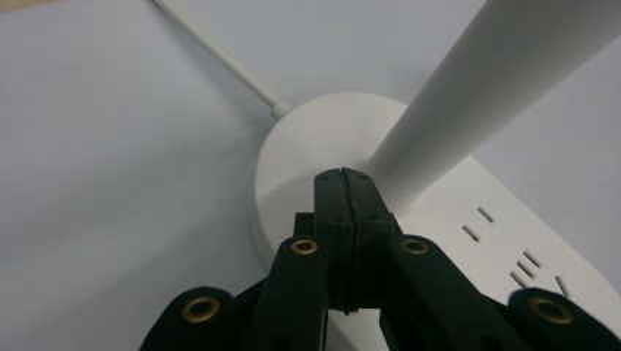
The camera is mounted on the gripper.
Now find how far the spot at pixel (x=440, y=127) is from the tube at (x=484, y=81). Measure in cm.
1.6
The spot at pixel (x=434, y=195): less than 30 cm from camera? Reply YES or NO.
YES
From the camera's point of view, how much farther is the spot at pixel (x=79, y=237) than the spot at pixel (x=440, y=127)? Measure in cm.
4.3
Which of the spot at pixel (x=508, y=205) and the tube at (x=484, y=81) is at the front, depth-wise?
tube at (x=484, y=81)
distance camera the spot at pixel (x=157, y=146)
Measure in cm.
14.7
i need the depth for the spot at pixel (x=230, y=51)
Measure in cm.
18.2
